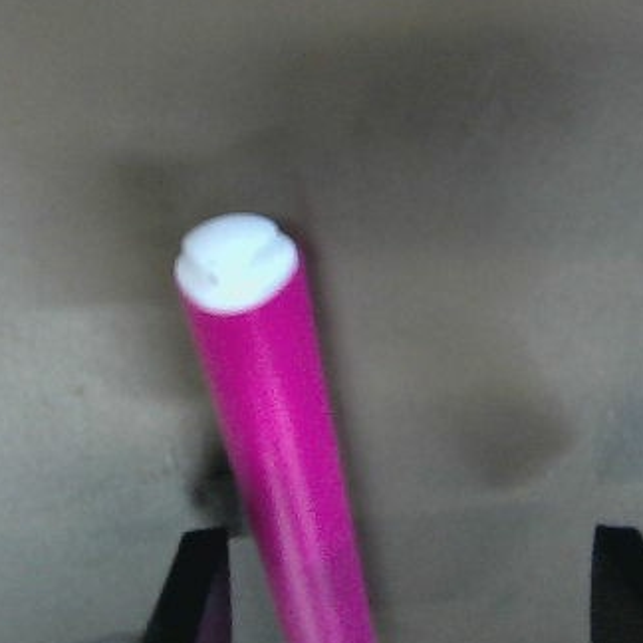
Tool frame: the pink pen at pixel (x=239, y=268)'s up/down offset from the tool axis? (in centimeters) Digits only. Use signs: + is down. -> -6.1
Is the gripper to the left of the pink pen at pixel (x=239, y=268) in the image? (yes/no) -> No.
